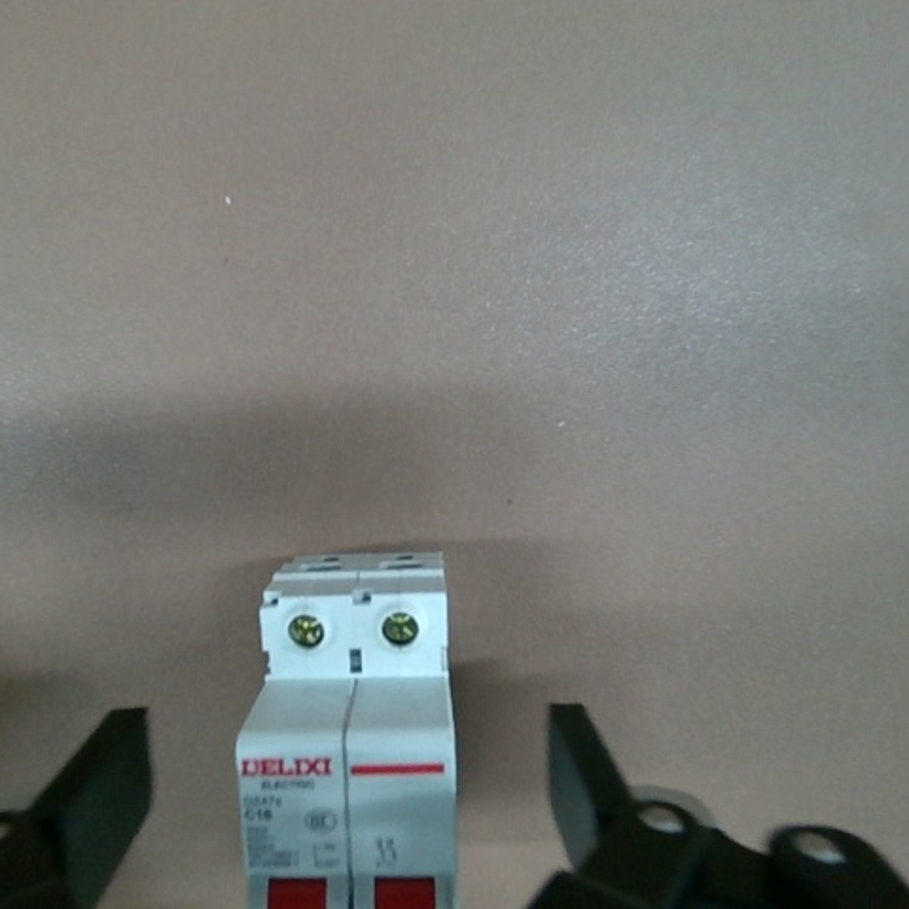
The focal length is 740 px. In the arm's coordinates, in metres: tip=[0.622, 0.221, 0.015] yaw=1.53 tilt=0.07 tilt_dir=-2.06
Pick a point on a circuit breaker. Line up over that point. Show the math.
Circuit breaker: pixel (351, 758)
Going straight down, the gripper lands at: (348, 724)
Offset right in the image ≈ 0.006 m
Offset up in the image ≈ 0.011 m (measured parallel to the ground, though from here the point appears below the landing spot)
Image right, in the arm's axes = (cos(yaw), sin(yaw)) = (cos(1.53), sin(1.53)) = (0.041, 0.999)
Image up, in the arm's axes = (-sin(yaw), cos(yaw)) = (-0.999, 0.041)
Move = offset right × image right + offset up × image up = 0.006 × (0.041, 0.999) + 0.011 × (-0.999, 0.041) = (-0.011, 0.006) m
Goal = tip + move = (0.622, 0.221) + (-0.011, 0.006) = (0.611, 0.227) m
Length of the move = √((-0.011)² + 0.006²) = 0.013 m
Lined up to begin with (within 0.02 m)? 0.013 < 0.02, so yes
